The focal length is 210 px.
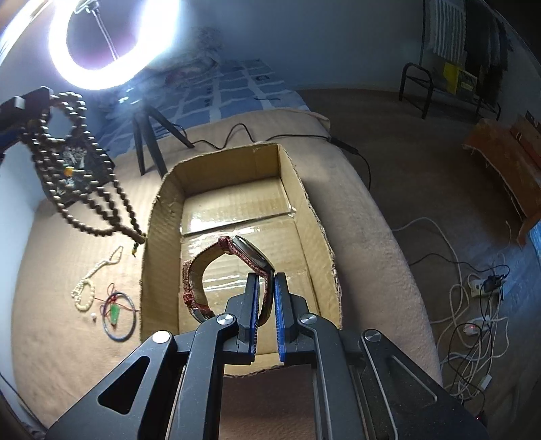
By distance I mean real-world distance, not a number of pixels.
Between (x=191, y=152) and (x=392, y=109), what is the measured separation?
144.3cm

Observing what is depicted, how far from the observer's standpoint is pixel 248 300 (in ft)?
0.30

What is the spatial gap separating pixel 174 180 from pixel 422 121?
1.59m

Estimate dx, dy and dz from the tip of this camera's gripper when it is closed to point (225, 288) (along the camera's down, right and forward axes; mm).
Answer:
(34, -46, 90)

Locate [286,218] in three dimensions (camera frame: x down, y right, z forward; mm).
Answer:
(-8, 25, 266)

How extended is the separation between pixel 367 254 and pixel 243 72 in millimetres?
1040

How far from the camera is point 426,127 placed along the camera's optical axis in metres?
0.97

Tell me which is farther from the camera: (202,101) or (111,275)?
(202,101)

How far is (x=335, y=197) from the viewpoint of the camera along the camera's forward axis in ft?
0.95

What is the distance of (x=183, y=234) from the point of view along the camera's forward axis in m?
0.27

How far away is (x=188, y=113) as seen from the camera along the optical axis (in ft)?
1.90

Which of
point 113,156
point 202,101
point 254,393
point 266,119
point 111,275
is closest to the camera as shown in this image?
point 254,393

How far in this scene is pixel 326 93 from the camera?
4.268ft

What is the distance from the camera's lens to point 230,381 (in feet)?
0.54

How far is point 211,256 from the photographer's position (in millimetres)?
124

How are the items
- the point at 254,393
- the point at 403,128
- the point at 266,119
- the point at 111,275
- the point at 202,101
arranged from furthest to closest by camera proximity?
the point at 403,128
the point at 202,101
the point at 266,119
the point at 111,275
the point at 254,393

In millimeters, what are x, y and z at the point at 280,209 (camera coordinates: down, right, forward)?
(-20, 18, 272)

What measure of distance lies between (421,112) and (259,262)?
1.80 meters

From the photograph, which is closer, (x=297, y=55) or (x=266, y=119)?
(x=266, y=119)

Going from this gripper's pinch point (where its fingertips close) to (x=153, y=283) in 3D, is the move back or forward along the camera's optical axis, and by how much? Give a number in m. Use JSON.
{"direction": "forward", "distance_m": 0.055}

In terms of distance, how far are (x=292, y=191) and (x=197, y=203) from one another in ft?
0.46

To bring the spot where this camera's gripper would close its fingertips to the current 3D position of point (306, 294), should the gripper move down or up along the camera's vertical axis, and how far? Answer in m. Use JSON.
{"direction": "down", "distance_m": 0.035}

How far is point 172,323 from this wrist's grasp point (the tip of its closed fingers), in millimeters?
136

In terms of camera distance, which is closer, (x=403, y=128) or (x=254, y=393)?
(x=254, y=393)

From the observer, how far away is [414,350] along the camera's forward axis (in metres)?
0.16

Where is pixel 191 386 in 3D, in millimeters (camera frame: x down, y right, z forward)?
(46, -21, 43)

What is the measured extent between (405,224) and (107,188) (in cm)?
89.7
